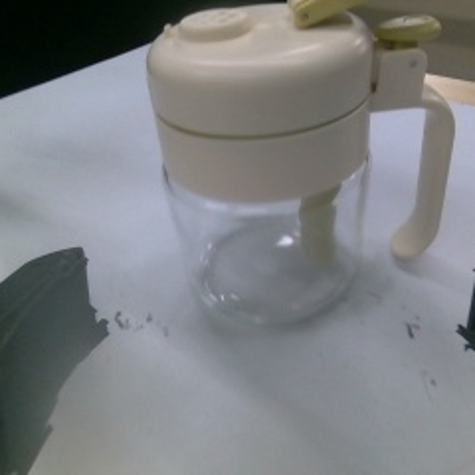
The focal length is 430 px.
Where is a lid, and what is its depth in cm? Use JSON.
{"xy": [252, 78], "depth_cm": 12.3}
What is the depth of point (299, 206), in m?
0.15
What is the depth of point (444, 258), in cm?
21.1
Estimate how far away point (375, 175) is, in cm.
27.3
